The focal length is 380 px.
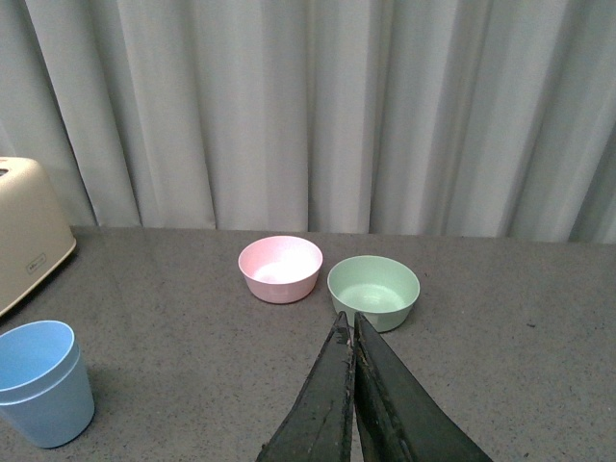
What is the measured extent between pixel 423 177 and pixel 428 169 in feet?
0.05

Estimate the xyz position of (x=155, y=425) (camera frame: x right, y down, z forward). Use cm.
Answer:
(-15.1, 18.8, 37.6)

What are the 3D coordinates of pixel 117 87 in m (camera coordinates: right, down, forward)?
(-0.302, -0.235, 0.601)

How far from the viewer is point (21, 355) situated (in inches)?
14.18

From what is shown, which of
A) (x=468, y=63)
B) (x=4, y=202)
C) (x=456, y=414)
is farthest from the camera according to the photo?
(x=468, y=63)

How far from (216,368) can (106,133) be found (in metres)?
0.43

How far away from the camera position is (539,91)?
1.850 feet

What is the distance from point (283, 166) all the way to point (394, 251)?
23.6 centimetres

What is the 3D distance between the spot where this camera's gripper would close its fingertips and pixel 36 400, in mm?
335

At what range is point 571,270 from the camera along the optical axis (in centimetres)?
60.0

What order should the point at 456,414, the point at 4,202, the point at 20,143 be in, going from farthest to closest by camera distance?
1. the point at 20,143
2. the point at 4,202
3. the point at 456,414

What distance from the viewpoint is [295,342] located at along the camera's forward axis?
0.47 m

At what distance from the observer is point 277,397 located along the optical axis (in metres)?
0.40

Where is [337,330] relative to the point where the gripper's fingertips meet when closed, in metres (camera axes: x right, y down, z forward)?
(-0.001, 0.000, -0.010)

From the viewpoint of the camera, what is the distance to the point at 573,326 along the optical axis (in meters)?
0.49

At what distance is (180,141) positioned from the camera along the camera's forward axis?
2.035ft

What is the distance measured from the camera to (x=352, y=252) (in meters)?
0.65

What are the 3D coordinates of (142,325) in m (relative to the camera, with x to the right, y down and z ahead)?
(-0.216, 0.118, 0.498)

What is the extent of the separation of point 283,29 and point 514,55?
1.110ft

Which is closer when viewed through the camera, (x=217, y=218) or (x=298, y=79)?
(x=298, y=79)

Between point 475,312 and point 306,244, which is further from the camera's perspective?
point 306,244

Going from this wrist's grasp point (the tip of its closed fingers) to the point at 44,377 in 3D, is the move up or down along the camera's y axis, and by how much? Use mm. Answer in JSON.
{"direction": "down", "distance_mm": 95}

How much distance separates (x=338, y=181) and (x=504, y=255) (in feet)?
1.01

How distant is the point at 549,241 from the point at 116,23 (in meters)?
0.81

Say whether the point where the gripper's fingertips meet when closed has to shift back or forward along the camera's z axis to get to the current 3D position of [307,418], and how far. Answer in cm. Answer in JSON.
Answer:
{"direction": "back", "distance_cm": 3.6}

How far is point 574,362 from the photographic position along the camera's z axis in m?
0.44

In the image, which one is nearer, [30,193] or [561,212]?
[30,193]
